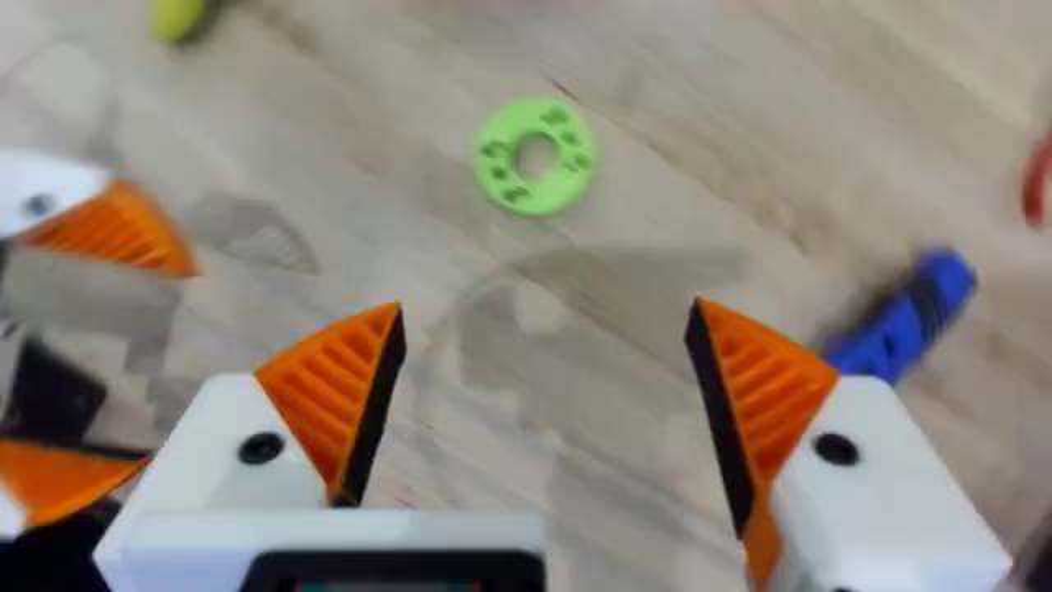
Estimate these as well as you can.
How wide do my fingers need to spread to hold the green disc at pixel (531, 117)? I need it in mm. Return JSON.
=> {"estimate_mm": 89}
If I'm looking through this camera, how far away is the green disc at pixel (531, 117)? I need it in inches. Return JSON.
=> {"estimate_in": 17.4}
